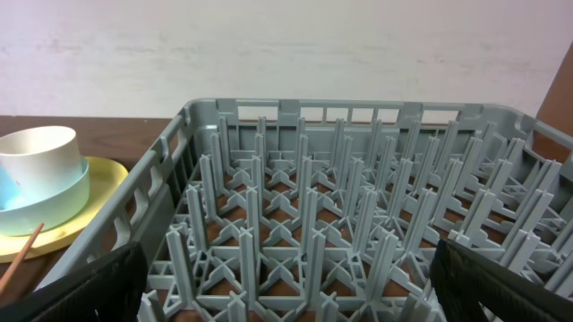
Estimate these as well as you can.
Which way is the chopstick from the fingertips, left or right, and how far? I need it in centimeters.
Probably 24.0 cm left.
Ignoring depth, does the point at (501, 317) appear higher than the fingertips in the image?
No.
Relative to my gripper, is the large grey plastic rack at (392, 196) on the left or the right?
right
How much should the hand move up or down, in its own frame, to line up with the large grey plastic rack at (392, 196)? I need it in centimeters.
Shift 10.6 cm down.
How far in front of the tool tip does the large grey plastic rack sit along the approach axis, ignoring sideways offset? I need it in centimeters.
21.6 cm.
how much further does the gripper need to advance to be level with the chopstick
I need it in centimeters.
The chopstick: 12.9 cm.
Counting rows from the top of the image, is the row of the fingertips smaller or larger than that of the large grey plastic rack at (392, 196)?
The row number is larger for the fingertips.
